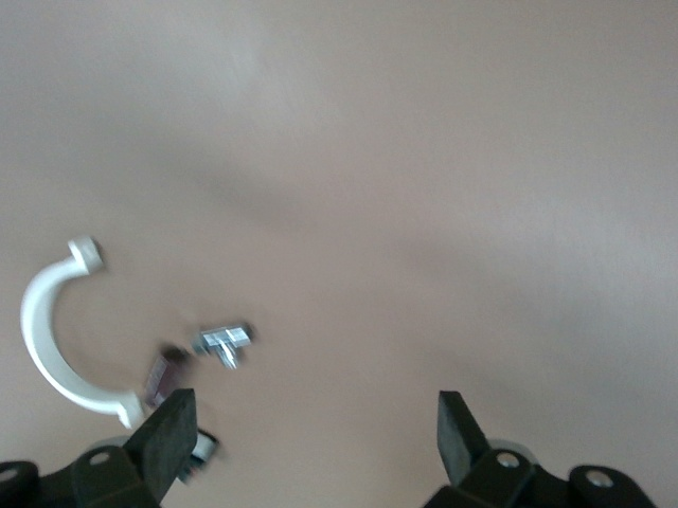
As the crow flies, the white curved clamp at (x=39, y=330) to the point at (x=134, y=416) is 0.13 m.
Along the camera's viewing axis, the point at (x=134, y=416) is 0.44 m out.
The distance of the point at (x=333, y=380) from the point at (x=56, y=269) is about 0.29 m.
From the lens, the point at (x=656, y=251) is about 0.36 m away.
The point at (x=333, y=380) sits 0.42 m from the camera.
